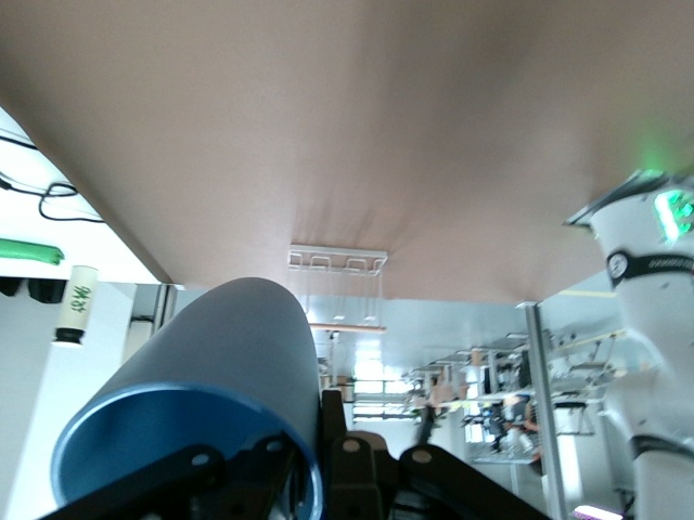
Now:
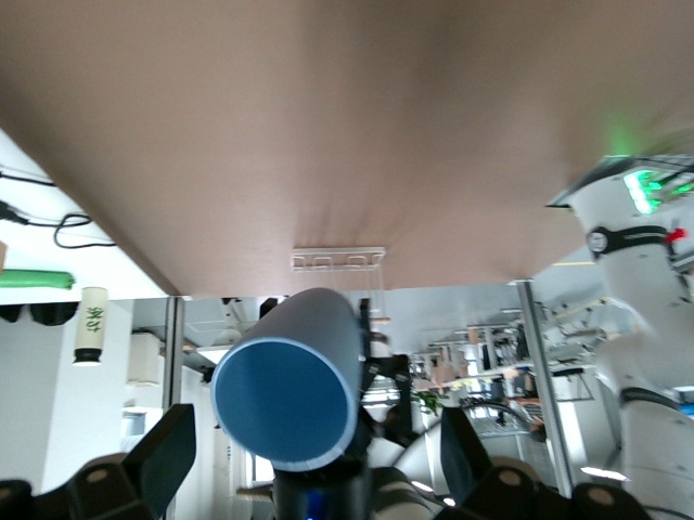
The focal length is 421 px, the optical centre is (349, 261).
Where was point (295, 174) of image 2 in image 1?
[294, 161]
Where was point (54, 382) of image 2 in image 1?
[44, 361]
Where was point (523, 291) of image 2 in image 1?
[531, 316]
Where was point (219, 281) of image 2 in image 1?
[212, 272]
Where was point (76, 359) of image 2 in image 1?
[57, 338]
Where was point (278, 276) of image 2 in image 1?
[273, 273]
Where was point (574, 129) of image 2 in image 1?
[602, 137]
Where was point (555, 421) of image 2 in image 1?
[553, 454]
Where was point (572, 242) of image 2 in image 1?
[588, 266]
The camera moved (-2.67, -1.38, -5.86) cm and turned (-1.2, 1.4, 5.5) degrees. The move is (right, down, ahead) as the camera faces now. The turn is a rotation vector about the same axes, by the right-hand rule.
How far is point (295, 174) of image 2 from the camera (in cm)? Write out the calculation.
In image 1: (294, 161)
Lens distortion: small
Corrected for the turn = (294, 161) rotated by (1.2, -1.4, -5.5) degrees = (273, 158)
Shift in x = 273 - 295 = -22 px
Pixels from centre = 273 - 349 = -76 px
Depth = (focal length × move right - pixels from centre × move ahead) / shift = (421 × (-2.67) - (-76) × (-5.86)) / (-22) = (-1124.07 - 445.36) / (-22) = -1569.43 / (-22) = 71.3 cm
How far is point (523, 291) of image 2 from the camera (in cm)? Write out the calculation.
In image 1: (531, 316)
Lens distortion: small
Corrected for the turn = (531, 316) rotated by (1.2, -1.4, -5.5) degrees = (523, 290)
Shift in y = 290 - 291 = -1 px, too small to triangulate
Depth ≈ 152.7 cm
